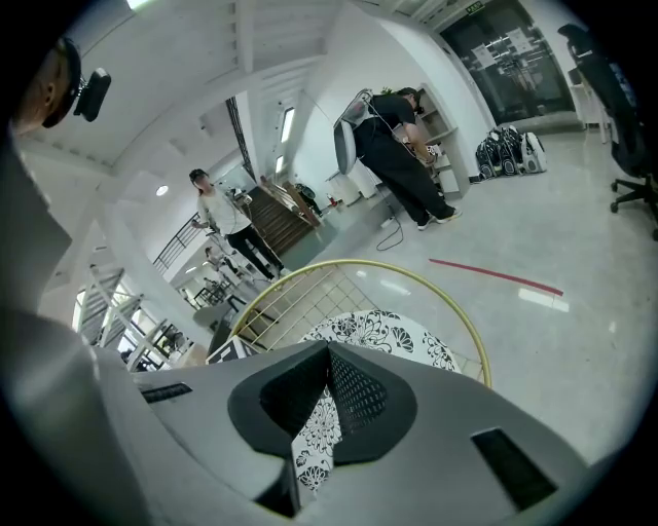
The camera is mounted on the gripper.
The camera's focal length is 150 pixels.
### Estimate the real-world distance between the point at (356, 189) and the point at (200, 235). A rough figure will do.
7.1 m.

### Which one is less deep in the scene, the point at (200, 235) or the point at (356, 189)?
The point at (356, 189).

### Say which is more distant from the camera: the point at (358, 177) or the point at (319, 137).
The point at (319, 137).

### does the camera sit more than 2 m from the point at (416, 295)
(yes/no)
No.

